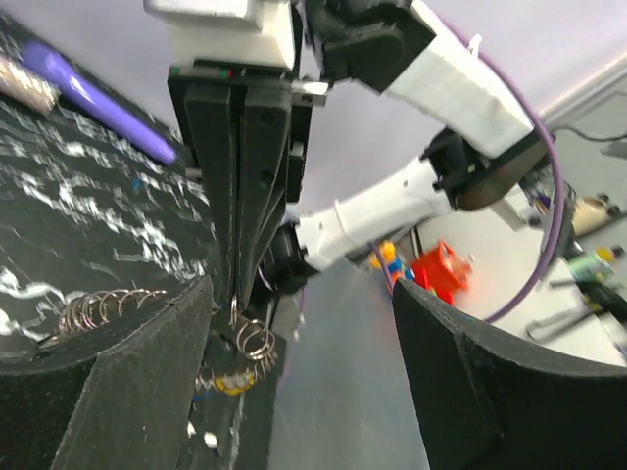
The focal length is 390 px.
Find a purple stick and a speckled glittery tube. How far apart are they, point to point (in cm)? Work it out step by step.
Purple stick: at (44, 61), depth ~ 51.3 cm
Speckled glittery tube: at (21, 83), depth ~ 48.4 cm
Gap across the image ~ 4.4 cm
Depth gap = 51.3 - 48.4 = 2.9 cm
Straight-line distance = sqrt(gap across the image**2 + depth gap**2) = sqrt(4.4**2 + 2.9**2) = 5.3 cm
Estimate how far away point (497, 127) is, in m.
0.370
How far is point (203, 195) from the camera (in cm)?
66.1
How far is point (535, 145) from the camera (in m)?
0.381
